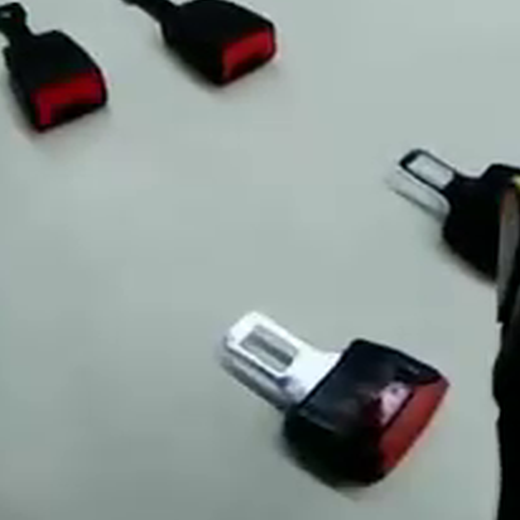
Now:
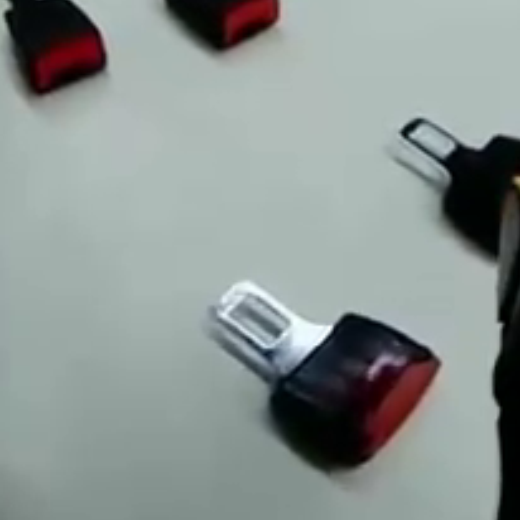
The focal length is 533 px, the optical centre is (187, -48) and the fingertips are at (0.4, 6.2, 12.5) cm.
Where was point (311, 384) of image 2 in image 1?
[324, 410]
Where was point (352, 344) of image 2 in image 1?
[362, 369]
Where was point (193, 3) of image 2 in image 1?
[190, 39]
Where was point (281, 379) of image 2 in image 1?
[294, 406]
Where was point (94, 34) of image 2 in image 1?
[94, 71]
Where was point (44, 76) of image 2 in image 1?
[44, 114]
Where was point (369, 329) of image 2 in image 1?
[379, 353]
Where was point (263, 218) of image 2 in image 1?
[268, 250]
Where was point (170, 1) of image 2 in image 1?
[167, 37]
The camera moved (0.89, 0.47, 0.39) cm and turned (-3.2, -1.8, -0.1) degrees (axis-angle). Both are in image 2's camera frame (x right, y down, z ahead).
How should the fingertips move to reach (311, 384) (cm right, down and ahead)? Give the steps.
In image 1: (324, 410)
Lens distortion: too large to triangulate
Estimated depth: about 12.5 cm
Right of the camera: about 4.0 cm
Down from the camera: about 13.9 cm
Offset = (right, down, depth) - fingertips = (4.0, 13.9, 12.5) - (0.4, 6.2, 12.5) = (3.6, 7.7, 0.0) cm
Is that point where the fingertips would close? no
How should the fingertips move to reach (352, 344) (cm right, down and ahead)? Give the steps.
In image 1: (362, 369)
Lens distortion: too large to triangulate
Estimated depth: about 13.6 cm
Right of the camera: about 5.5 cm
Down from the camera: about 13.1 cm
Offset = (right, down, depth) - fingertips = (5.5, 13.1, 13.6) - (0.4, 6.2, 12.5) = (5.1, 6.9, 1.1) cm
Is that point where the fingertips would close? no
